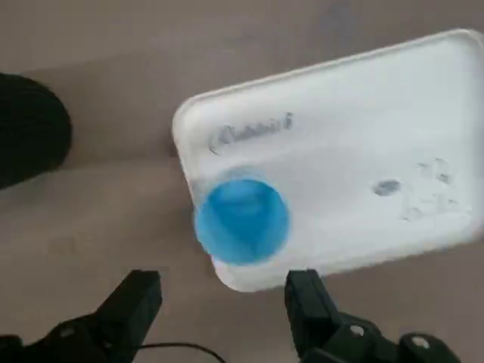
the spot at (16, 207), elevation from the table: 0.000m
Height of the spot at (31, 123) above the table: 0.058m
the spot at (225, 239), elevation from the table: 0.076m
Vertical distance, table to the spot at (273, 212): 0.070m
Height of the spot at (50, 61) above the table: 0.000m
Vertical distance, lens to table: 0.297m
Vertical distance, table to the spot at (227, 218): 0.067m
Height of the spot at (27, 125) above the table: 0.064m
